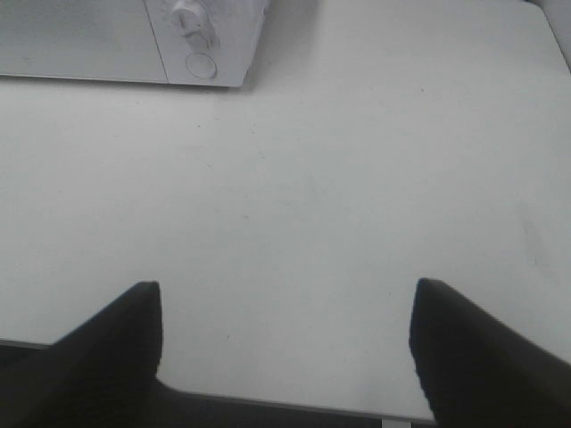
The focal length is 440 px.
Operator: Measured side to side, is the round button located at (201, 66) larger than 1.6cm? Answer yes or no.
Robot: Yes
